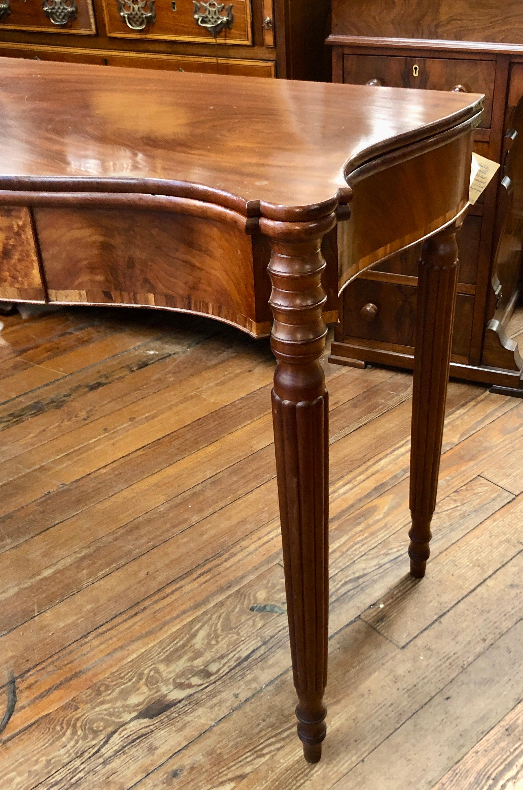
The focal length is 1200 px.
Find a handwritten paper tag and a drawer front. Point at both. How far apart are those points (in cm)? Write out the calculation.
Handwritten paper tag: pixel (480, 175), depth ≈ 181.7 cm
Drawer front: pixel (425, 75), depth ≈ 233.0 cm
Difference across the image ≈ 28.9 cm
Depth difference = 233.0 − 181.7 = 51.3 cm
Distance = √(difference across the image² + depth difference²) = √(28.9² + 51.3²) = 58.9 cm
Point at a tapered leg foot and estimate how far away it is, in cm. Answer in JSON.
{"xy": [303, 460], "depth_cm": 146.6}
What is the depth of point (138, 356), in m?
2.866
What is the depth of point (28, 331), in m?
3.030
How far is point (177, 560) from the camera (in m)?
2.124
